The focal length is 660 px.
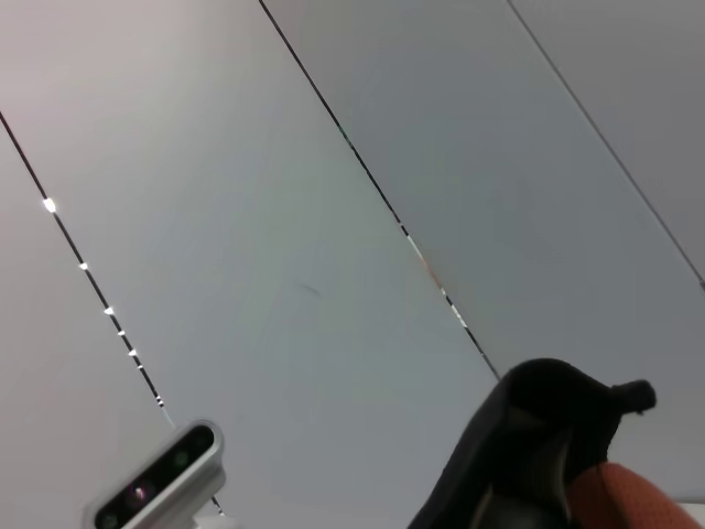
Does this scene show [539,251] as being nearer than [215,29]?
Yes

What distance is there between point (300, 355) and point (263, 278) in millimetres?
112

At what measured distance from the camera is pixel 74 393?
2.595ft

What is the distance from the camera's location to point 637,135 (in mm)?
645

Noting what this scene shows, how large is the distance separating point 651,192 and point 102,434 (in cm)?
65.7

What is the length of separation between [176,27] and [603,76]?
0.585m

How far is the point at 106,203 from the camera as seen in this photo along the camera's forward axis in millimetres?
854

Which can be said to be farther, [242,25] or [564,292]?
[242,25]

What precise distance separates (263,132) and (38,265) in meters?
0.334

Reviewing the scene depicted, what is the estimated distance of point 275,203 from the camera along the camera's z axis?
2.971 feet

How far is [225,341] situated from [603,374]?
1.488 feet

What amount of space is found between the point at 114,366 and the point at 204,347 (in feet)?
0.350

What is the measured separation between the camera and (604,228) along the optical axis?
0.687 metres

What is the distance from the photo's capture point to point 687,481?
28.24 inches

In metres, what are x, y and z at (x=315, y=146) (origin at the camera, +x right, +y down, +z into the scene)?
(-0.062, -0.169, 0.936)

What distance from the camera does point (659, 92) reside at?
622mm

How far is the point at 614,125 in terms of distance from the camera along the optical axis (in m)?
0.655

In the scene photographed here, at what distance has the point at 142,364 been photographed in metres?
0.817

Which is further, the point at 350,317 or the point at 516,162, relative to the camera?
the point at 350,317

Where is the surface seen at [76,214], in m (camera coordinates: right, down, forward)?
(-0.355, -0.065, 0.842)

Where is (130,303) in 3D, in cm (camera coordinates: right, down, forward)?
(-28.4, 4.6, 83.0)
